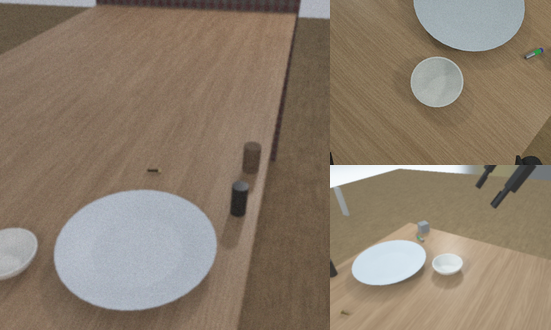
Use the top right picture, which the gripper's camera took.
How do I reposition the tool tip sideways and up or down so it's aimed at the battery?
Right: 17.2 cm, up: 1.6 cm.
For a straight-on approach to the plate located at (469, 12), what lateral and vertical repositioning does the gripper need first?
Right: 4.1 cm, up: 10.0 cm.
Looking at this frame, how far are the fingertips from the bowl located at (436, 82)?
Approximately 24.2 cm.
